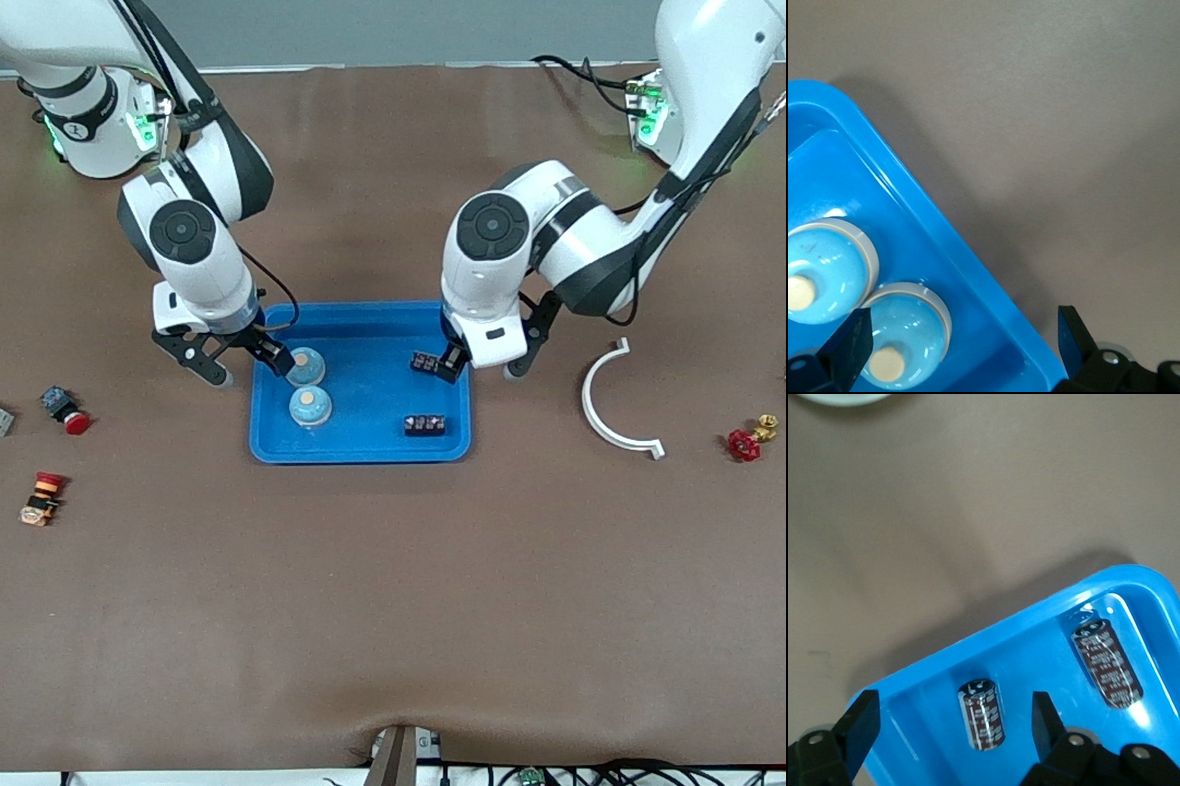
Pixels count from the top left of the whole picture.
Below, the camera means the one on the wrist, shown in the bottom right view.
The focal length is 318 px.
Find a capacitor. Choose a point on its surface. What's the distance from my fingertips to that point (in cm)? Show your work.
Where the fingertips would meet: at (955, 713), depth: about 16.4 cm
Capacitor: at (980, 715), depth: about 23.5 cm
Ahead = object depth - fingertip depth = 23.5 - 16.4 = 7.1 cm
Right of the fingertips: about 1.5 cm
Down from the fingertips: about 2.8 cm
Straight-line distance = sqrt(ahead^2 + right^2 + down^2) = sqrt(7.1^2 + 1.5^2 + 2.8^2) = 7.8 cm
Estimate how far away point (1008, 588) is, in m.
0.247
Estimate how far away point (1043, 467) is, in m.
0.229
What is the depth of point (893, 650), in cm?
26.4
